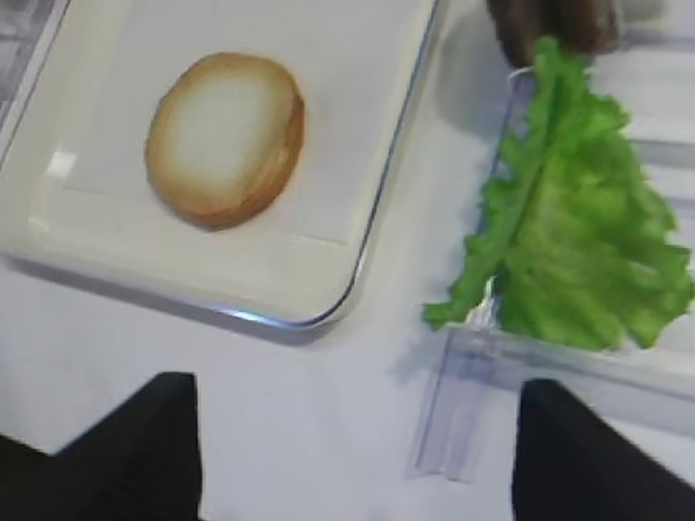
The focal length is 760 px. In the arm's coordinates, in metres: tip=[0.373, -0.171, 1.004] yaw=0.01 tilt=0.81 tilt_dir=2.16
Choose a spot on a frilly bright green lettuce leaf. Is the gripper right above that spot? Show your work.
Frilly bright green lettuce leaf: pixel (576, 218)
Going straight down, the gripper lands at: (626, 449)
Offset right in the image: about 0.004 m
Offset up in the image: about 0.072 m
Image right, in the arm's axes = (cos(yaw), sin(yaw)) = (cos(0.01), sin(0.01)) = (1.000, 0.010)
Image up, in the arm's axes = (-sin(yaw), cos(yaw)) = (-0.010, 1.000)
Move = offset right * image right + offset up * image up = 0.004 * (1.000, 0.010) + 0.072 * (-0.010, 1.000) = (0.003, 0.072) m
New position = tip + move = (0.373, -0.171) + (0.003, 0.072) = (0.376, -0.099) m
Length of the move = sqrt(0.003^2 + 0.072^2) = 0.072 m
Lined up (within 0.02 m)? 0.072 >= 0.02, so no
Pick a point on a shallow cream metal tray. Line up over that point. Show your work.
Shallow cream metal tray: pixel (99, 258)
Going straight down, the gripper lands at: (626, 449)
Offset right in the image: about -0.276 m
Offset up in the image: about 0.107 m
Image right, in the arm's axes = (cos(yaw), sin(yaw)) = (cos(0.01), sin(0.01)) = (1.000, 0.010)
Image up, in the arm's axes = (-sin(yaw), cos(yaw)) = (-0.010, 1.000)
Move = offset right * image right + offset up * image up = -0.276 * (1.000, 0.010) + 0.107 * (-0.010, 1.000) = (-0.277, 0.104) m
New position = tip + move = (0.373, -0.171) + (-0.277, 0.104) = (0.096, -0.067) m
Length of the move = sqrt((-0.277)^2 + 0.104^2) = 0.296 m
Lined up before the move (within 0.02 m)? 0.296 >= 0.02, so no
